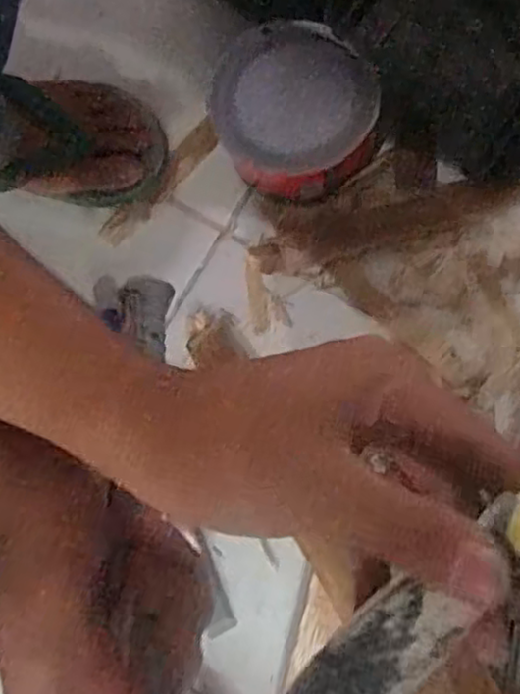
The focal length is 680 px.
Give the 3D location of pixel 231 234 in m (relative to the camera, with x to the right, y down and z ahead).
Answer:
(-0.023, -0.098, 0.562)

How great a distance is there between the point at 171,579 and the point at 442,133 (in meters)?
0.382

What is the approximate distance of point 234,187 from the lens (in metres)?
0.556

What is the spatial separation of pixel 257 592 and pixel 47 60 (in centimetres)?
47.5

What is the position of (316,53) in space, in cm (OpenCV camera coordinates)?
(4.3, -23.0, 49.4)

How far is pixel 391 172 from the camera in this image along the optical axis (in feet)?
1.732

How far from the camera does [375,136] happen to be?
0.520 m

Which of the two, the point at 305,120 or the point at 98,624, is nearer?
the point at 98,624

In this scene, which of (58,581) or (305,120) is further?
(305,120)

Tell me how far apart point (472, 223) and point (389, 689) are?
0.383 m

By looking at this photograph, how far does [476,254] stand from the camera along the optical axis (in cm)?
52.6

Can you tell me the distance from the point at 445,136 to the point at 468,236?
3.23 inches

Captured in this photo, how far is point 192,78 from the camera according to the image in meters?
0.587

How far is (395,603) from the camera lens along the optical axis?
0.732ft

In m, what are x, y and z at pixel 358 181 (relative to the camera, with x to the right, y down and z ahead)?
(0.081, -0.137, 0.533)

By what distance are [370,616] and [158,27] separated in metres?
0.547

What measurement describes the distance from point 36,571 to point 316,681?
11.3cm

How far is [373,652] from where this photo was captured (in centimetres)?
22.3

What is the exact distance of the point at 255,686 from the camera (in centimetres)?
52.9

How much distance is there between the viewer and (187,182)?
1.841ft

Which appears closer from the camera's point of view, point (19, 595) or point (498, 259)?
point (19, 595)
